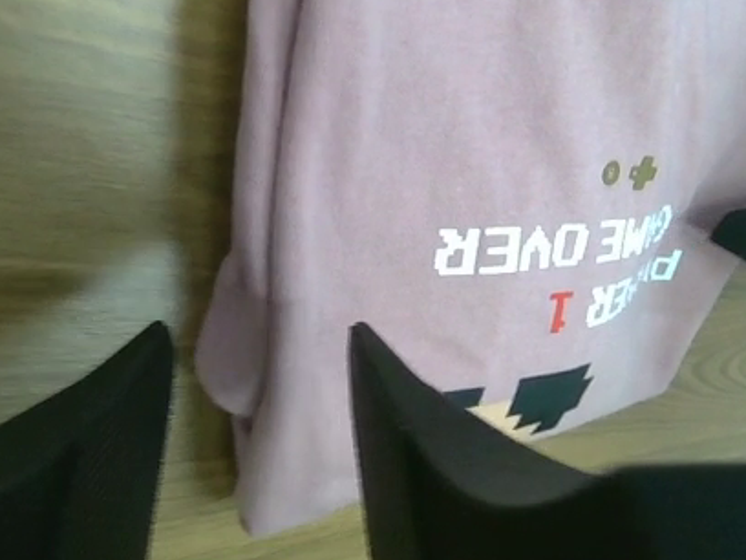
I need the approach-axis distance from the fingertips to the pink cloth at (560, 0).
~82 mm.
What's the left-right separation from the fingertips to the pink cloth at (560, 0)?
Right 76 mm.
